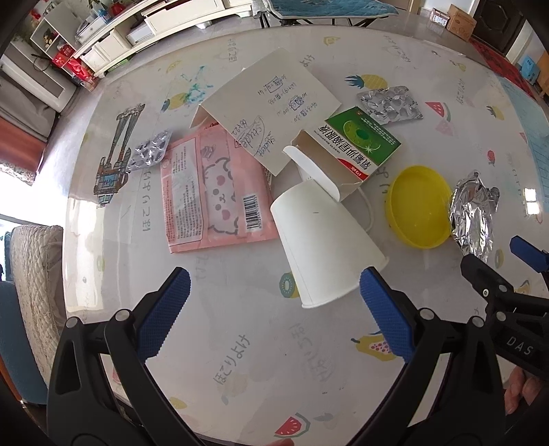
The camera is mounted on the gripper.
The fruit-print tabletop at (x=257, y=360) sits seventeen centimetres from the camera.
The spot at (x=331, y=359) sits sixteen centimetres from the camera.
The white paper cup at (x=323, y=247) sits thirteen centimetres from the camera.
The pink packet at (x=216, y=192) sits nineteen centimetres from the camera.
